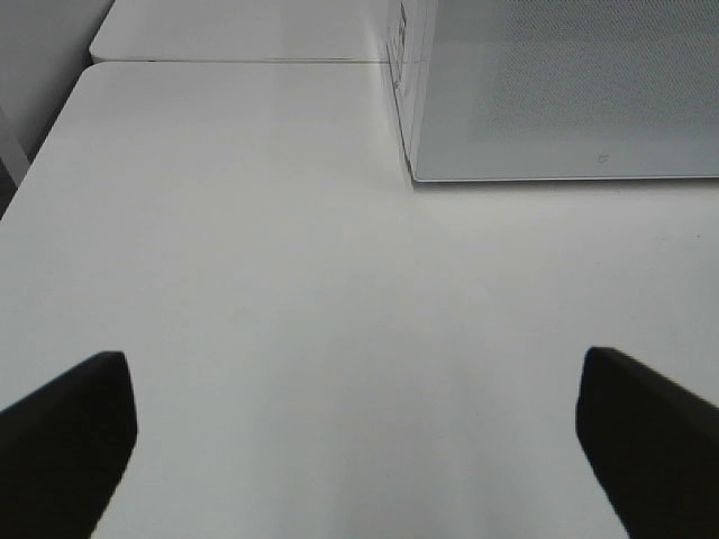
### How far is the spot at pixel <145, 425> to the spot at pixel <481, 486>?
a) 98.5 centimetres
b) 21.3 centimetres
c) 45.8 centimetres
b) 21.3 centimetres

### Depth ordering question: the spot at pixel <569, 61> in front of the spot at pixel <481, 486> relative to the camera?
a) Yes
b) No
b) No

### Estimate the camera's range to the spot at pixel <215, 481>.
a) 33.4 centimetres
b) 19.4 centimetres
a) 33.4 centimetres

### is the spot at pixel <145, 425> behind the spot at pixel <312, 173> depth-wise
a) No
b) Yes
a) No

### closer one? the spot at pixel <228, 493> / the spot at pixel <502, 91>
a) the spot at pixel <502, 91>
b) the spot at pixel <228, 493>
b) the spot at pixel <228, 493>

### need distance the spot at pixel <502, 91> to the spot at pixel <215, 481>
a) 157.2 centimetres
b) 333.6 centimetres
c) 34.9 centimetres
d) 74.1 centimetres
c) 34.9 centimetres

